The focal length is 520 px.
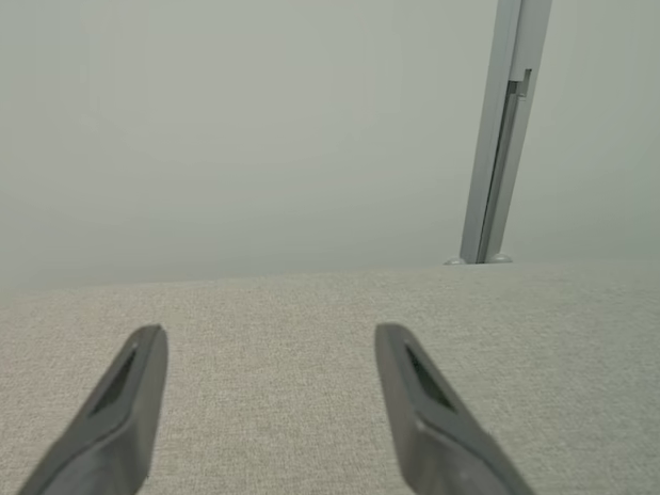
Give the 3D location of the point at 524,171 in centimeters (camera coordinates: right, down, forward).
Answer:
(27.5, -10.7, 78.2)

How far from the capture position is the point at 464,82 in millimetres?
713

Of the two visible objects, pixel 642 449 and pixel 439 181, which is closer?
pixel 642 449

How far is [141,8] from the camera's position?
0.618m

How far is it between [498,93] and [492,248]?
22.5 centimetres

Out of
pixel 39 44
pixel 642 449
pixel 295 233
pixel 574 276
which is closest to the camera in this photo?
pixel 642 449

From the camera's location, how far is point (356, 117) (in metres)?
0.707

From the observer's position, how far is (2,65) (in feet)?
2.014

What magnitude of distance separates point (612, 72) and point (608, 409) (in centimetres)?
59.5

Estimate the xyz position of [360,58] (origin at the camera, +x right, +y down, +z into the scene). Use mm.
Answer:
(38, -233, 680)

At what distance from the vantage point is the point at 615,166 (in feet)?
2.607

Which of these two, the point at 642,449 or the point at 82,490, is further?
the point at 642,449

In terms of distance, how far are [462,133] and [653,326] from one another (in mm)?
420

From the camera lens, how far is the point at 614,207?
2.693 ft

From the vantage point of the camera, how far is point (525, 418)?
282mm

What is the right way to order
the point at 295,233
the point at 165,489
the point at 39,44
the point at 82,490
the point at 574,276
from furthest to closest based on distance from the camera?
1. the point at 295,233
2. the point at 39,44
3. the point at 574,276
4. the point at 165,489
5. the point at 82,490

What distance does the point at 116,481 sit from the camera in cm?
6.9

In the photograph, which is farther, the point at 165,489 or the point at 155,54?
the point at 155,54

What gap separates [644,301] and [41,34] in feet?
2.223

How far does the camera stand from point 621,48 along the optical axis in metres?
0.732

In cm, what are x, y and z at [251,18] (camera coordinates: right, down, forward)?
(-9.4, -27.1, 64.3)

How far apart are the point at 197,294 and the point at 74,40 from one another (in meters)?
0.391

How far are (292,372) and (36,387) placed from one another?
0.533 ft
